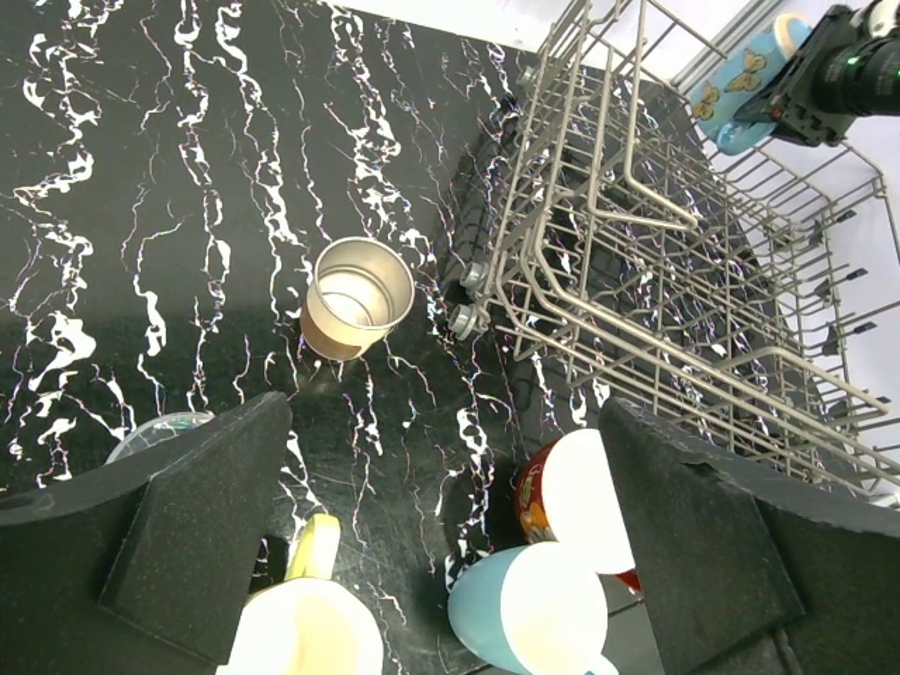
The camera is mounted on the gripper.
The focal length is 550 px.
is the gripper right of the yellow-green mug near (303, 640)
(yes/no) yes
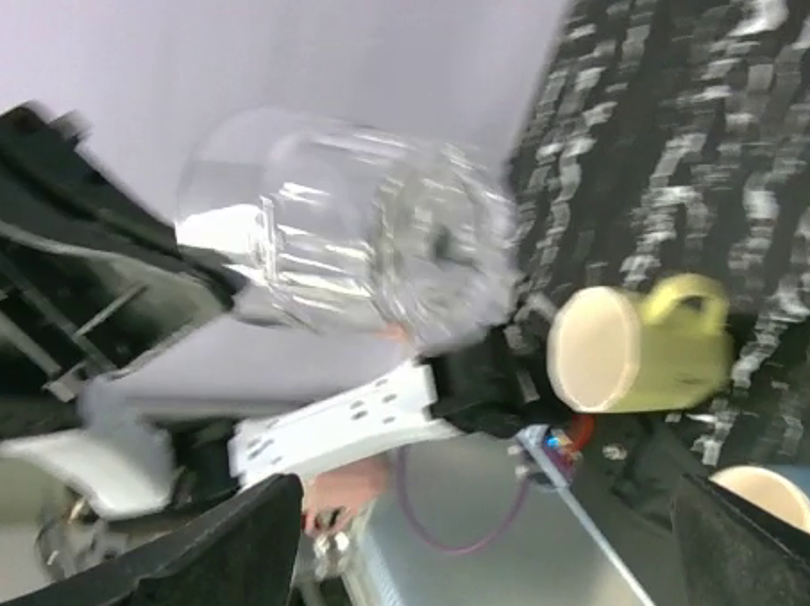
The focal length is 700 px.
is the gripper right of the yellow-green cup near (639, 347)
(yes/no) no
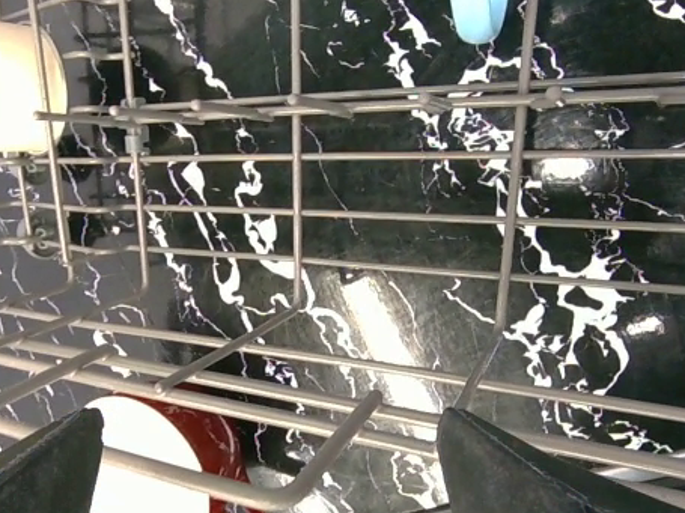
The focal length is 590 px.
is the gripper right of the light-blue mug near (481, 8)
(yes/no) no
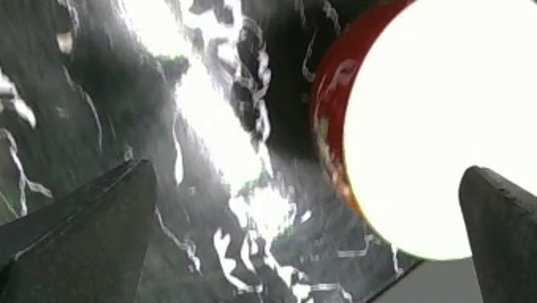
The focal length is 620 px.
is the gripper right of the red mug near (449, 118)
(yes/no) no
